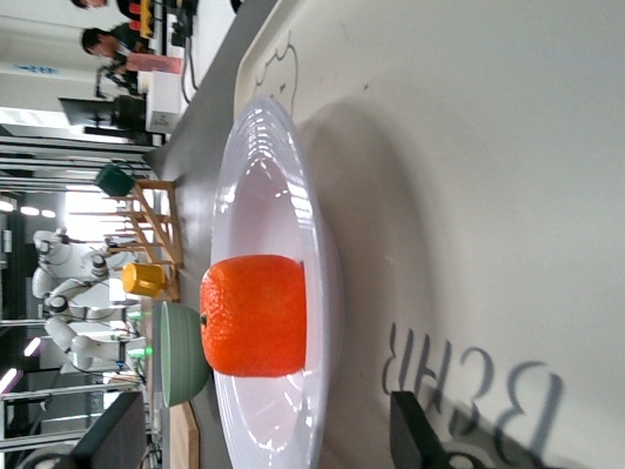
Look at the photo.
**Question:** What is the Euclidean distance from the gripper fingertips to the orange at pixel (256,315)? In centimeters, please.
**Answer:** 6.4

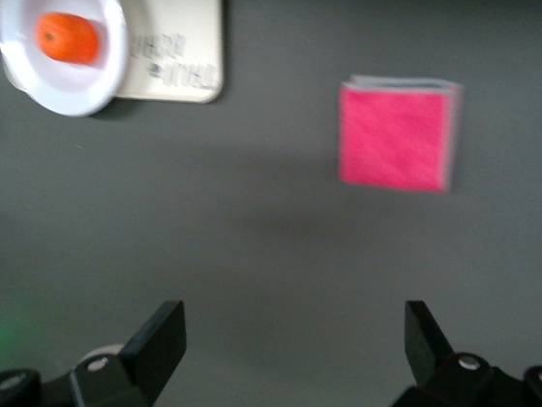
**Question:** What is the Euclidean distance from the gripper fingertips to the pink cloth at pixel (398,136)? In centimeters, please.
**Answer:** 29.6

